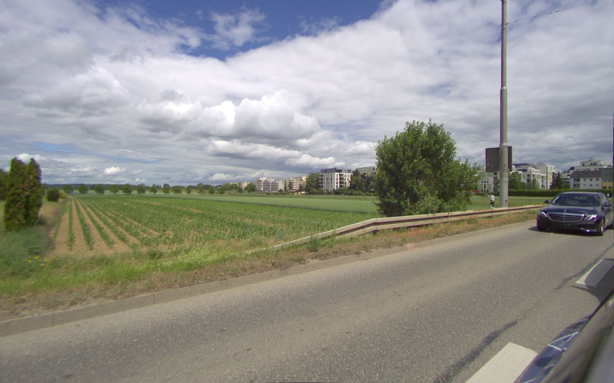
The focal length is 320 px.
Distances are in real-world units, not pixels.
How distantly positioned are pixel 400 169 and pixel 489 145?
9.43 meters

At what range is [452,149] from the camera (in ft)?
35.4

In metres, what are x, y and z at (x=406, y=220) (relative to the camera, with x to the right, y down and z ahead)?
(3.10, 0.93, 9.46)

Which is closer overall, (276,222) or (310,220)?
(276,222)

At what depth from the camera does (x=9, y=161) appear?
1653 centimetres

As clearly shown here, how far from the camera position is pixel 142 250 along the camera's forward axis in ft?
43.8

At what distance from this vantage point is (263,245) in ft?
46.4

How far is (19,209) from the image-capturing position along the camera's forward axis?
54.8ft

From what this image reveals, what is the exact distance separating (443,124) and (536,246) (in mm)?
4294

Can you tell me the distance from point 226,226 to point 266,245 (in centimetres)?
751

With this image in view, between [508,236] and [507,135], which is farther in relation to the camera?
[507,135]

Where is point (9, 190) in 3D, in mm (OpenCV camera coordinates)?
(-15191, 143, 16439)

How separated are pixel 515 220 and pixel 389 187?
258 inches

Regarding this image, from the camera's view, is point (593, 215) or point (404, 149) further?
point (593, 215)

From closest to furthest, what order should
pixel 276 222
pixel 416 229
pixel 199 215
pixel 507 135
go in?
pixel 416 229
pixel 507 135
pixel 276 222
pixel 199 215

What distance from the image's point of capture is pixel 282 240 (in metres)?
15.1

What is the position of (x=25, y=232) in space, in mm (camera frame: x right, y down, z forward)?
(-13673, 2110, 15625)

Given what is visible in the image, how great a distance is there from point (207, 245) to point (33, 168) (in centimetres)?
1172

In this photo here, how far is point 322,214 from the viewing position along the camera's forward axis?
3173 centimetres

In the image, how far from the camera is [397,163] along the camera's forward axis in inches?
403

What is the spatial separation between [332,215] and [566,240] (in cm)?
2037

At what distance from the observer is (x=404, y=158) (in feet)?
32.9

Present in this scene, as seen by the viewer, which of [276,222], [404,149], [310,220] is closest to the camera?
[404,149]
